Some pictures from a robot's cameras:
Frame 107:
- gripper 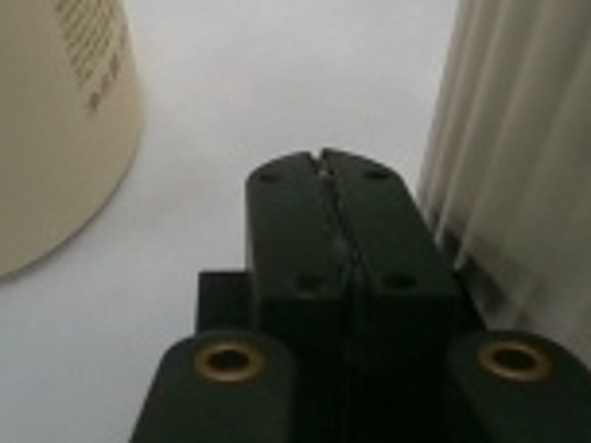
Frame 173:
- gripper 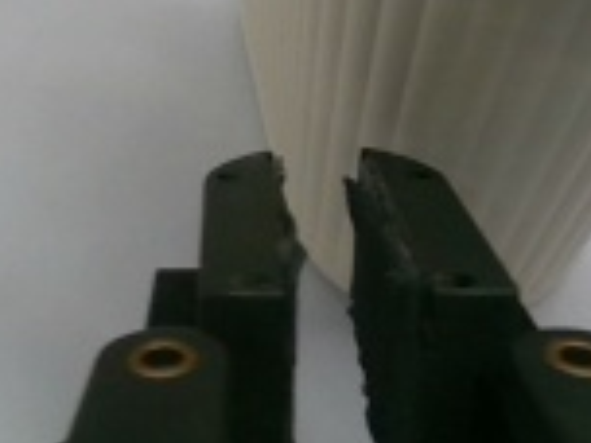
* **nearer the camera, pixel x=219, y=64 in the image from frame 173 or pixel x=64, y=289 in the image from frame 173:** pixel x=64, y=289 in the image from frame 173
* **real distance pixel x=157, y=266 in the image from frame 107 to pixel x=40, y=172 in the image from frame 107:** 3.0 centimeters
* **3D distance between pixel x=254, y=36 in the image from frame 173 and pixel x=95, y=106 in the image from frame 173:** 3.6 centimeters
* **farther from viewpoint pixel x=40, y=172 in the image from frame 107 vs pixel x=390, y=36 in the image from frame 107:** pixel x=390, y=36 in the image from frame 107
